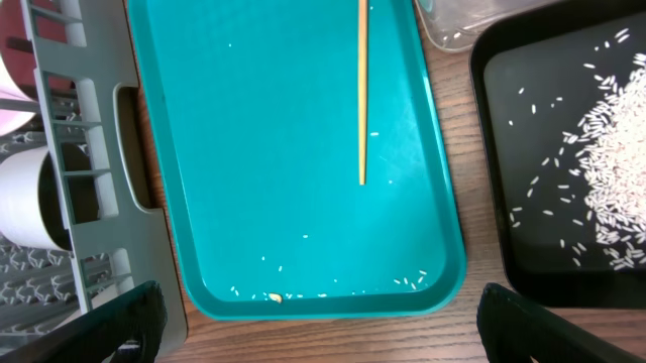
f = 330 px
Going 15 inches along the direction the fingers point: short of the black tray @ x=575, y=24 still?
No.
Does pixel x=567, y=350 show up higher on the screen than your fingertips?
No.
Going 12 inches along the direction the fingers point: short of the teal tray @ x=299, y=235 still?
No.
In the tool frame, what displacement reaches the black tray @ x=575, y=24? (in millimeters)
Right by 168 millimeters, up by 76 millimeters, forward by 167 millimeters.
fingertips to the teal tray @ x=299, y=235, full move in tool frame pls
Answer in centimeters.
Left by 2.2 centimeters, down by 11.1 centimeters, forward by 19.7 centimeters.
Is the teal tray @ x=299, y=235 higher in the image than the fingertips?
Yes.
